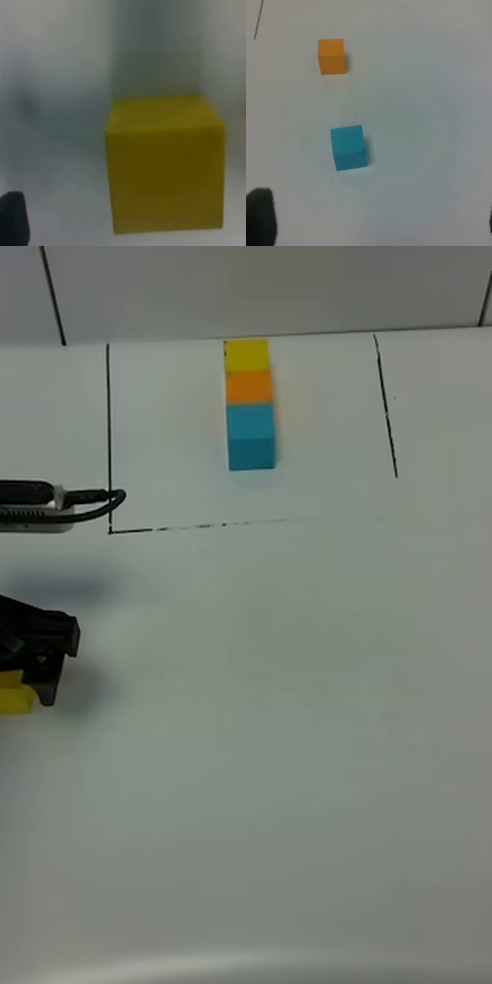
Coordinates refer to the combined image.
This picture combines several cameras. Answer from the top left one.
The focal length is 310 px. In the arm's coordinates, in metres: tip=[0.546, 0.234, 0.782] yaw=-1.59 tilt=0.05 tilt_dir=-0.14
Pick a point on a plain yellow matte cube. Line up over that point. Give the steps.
Plain yellow matte cube: pixel (164, 164)
Where the gripper would land: (150, 200)
Gap right in the image: about 0.005 m
Gap up in the image: about 0.022 m
Image right, in the arm's axes = (cos(yaw), sin(yaw)) = (cos(-1.59), sin(-1.59)) = (-0.019, -1.000)
Image up, in the arm's axes = (-sin(yaw), cos(yaw)) = (1.000, -0.019)
Move = gap right * image right + gap up * image up = 0.005 * (-0.019, -1.000) + 0.022 * (1.000, -0.019) = (0.022, -0.005) m
New position = tip + move = (0.546, 0.234) + (0.022, -0.005) = (0.568, 0.229) m
Distance to move = sqrt(0.022^2 + (-0.005)^2) = 0.023 m
Lined up to begin with (within 0.02 m)? 0.023 >= 0.02, so no
